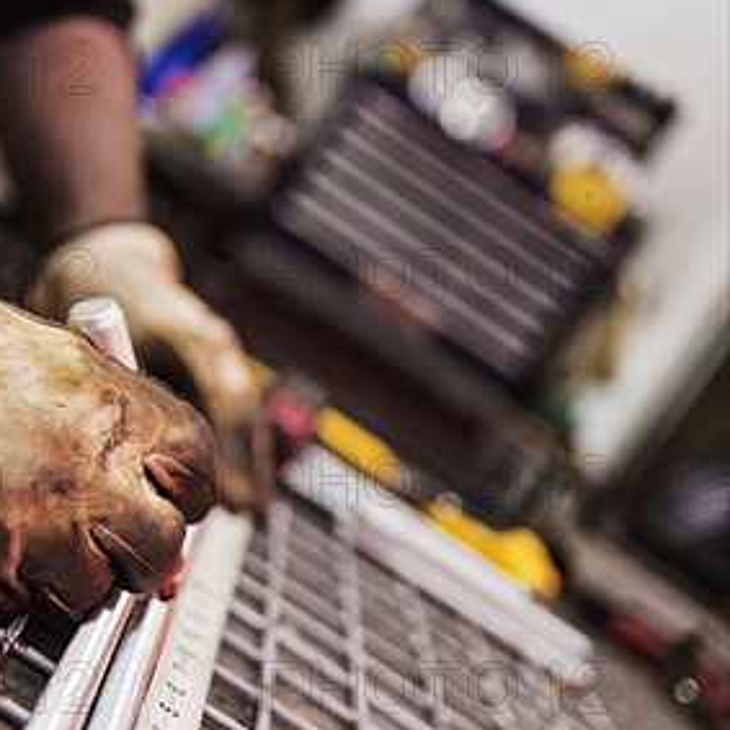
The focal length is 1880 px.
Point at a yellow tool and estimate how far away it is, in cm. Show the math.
Pixel: (442, 512)
Edge pixels: (318, 419), (561, 586)
Apparent span = √((561 - 318)² + (586 - 419)²) = 295 px
Actual span ≈ 20.7 cm
Depth = focal length · actual span / apparent span = 1880 · 20.7 / 295 = 131.9 cm
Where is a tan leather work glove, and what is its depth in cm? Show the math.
Pixel: (168, 339)
Edge pixels: (83, 236), (269, 496)
Apparent span = √((269 - 83)² + (496 - 236)²) = 320 px
Actual span ≈ 18.4 cm
Depth = focal length · actual span / apparent span = 1880 · 18.4 / 320 = 108.1 cm
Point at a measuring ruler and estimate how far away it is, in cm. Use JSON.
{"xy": [171, 710], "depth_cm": 78.4}
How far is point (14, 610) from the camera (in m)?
0.808
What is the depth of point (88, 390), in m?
0.822
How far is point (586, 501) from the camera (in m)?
1.613
